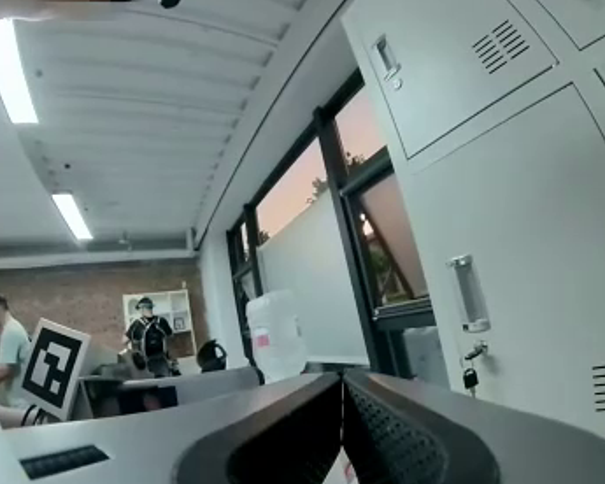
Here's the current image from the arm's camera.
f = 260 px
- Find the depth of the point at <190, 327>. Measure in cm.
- Estimated at 403.7 centimeters.
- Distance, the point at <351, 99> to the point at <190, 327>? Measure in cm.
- 394.9 centimeters
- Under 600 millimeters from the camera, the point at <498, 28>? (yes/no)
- Yes
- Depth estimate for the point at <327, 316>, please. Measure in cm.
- I'd say 190.7 centimeters.
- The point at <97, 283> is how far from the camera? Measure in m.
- Somewhere near 3.642 meters.
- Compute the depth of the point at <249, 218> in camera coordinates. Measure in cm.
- 312.5 centimeters from the camera.
